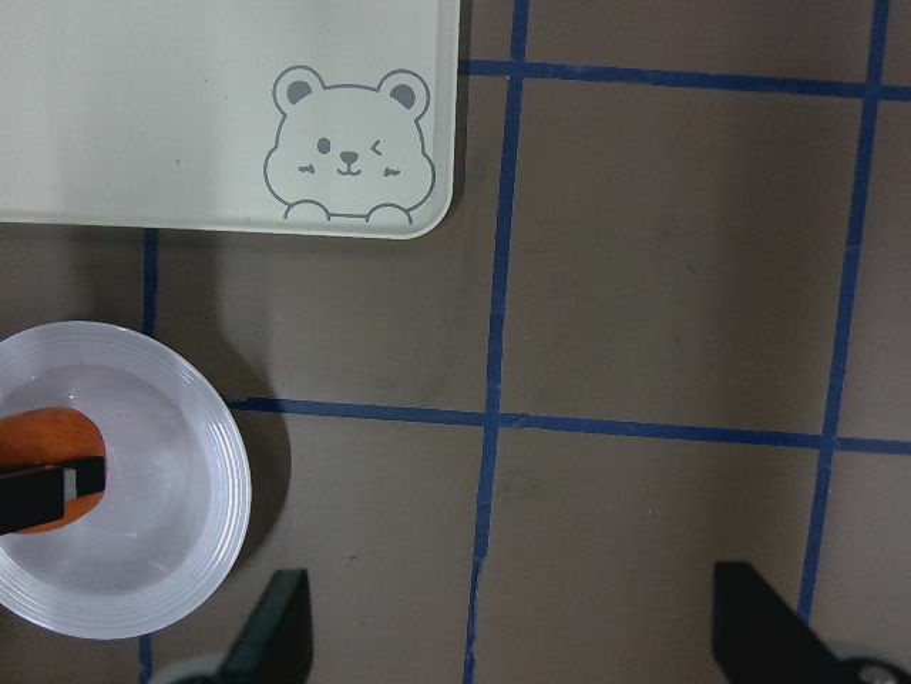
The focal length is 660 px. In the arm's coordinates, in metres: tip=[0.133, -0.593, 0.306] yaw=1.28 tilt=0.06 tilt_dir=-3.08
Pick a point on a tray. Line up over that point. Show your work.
Tray: at (207, 114)
Where the gripper would land: (486, 401)
Gap right in the picture ≈ -0.184 m
Gap up in the picture ≈ 0.200 m
Picture right, in the arm's axes = (cos(yaw), sin(yaw)) = (cos(1.28), sin(1.28)) = (0.287, 0.958)
Picture up, in the arm's axes = (-sin(yaw), cos(yaw)) = (-0.958, 0.287)
Move = gap right × picture right + gap up × picture up = -0.184 × (0.287, 0.958) + 0.200 × (-0.958, 0.287) = (-0.244, -0.119) m
Goal = tip + move = (0.133, -0.593) + (-0.244, -0.119) = (-0.111, -0.712) m
Length of the move = √((-0.244)² + (-0.119)²) = 0.271 m
Lined up already (within 0.02 m)? 0.271 ≥ 0.02, so no
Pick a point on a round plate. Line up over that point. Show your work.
Round plate: at (137, 563)
Where the gripper would land: (486, 401)
Gap right in the picture ≈ -0.250 m
Gap up in the picture ≈ -0.109 m
Picture right, in the arm's axes = (cos(yaw), sin(yaw)) = (cos(1.28), sin(1.28)) = (0.287, 0.958)
Picture up, in the arm's axes = (-sin(yaw), cos(yaw)) = (-0.958, 0.287)
Move = gap right × picture right + gap up × picture up = -0.250 × (0.287, 0.958) + (-0.109) × (-0.958, 0.287) = (0.033, -0.271) m
Goal = tip + move = (0.133, -0.593) + (0.033, -0.271) = (0.166, -0.864) m
Length of the move = √(0.033² + (-0.271)²) = 0.273 m
Lined up already (within 0.02 m)? 0.273 ≥ 0.02, so no
